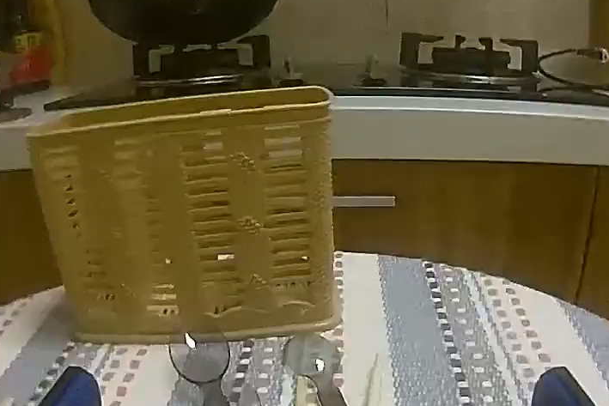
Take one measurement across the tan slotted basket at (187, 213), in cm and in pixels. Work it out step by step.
Actual size ≈ 15.5 cm
Edges: (178, 98), (194, 331)
Apparent size = √((194 − 178)² + (331 − 98)²) = 234 px
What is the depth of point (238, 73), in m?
0.742
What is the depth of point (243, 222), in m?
0.305
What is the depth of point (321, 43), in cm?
102.9
